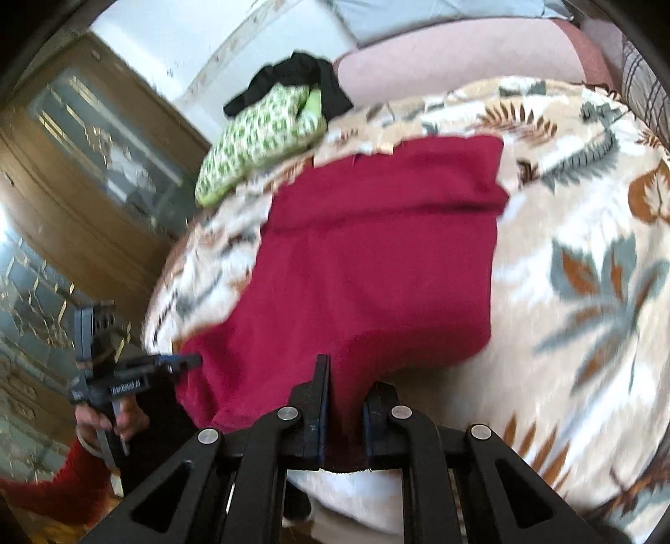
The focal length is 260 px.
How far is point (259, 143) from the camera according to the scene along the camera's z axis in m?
0.586

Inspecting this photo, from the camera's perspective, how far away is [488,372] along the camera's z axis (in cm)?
16.6

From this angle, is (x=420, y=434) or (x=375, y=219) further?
(x=375, y=219)

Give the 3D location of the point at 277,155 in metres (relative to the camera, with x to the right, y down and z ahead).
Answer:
(-0.163, -0.388, 0.620)

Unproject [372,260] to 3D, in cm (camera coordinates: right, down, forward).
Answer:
(3.9, -4.0, 27.7)

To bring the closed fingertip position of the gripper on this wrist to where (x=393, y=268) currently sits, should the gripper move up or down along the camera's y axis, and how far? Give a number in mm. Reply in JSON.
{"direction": "up", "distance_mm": 66}

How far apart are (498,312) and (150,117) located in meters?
1.546

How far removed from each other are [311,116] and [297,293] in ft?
1.717

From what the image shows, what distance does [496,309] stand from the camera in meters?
0.186

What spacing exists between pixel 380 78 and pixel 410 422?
0.690 metres

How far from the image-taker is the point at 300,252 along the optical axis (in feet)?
1.150

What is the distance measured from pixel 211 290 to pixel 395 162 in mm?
405

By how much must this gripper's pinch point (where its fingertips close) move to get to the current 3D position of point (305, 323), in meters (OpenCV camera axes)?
(-0.033, -0.009, 0.134)

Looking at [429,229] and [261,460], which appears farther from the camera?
[429,229]

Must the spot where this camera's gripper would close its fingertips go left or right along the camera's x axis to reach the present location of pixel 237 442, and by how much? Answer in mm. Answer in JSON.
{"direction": "left", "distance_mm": 32}

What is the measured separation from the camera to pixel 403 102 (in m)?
0.467

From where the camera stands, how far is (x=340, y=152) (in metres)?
0.493

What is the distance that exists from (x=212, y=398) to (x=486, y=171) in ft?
1.311

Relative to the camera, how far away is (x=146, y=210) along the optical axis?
3.066ft

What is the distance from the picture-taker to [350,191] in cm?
36.3

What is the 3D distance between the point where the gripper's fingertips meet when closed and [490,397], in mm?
120

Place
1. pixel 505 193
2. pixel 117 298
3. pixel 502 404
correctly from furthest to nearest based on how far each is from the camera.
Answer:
pixel 117 298, pixel 505 193, pixel 502 404

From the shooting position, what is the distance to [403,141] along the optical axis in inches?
15.07

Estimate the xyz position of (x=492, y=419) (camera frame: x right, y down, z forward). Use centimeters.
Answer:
(11.2, 8.8, 14.6)

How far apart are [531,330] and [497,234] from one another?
0.105 meters

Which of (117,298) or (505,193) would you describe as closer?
(505,193)

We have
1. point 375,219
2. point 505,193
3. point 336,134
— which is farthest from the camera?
point 336,134
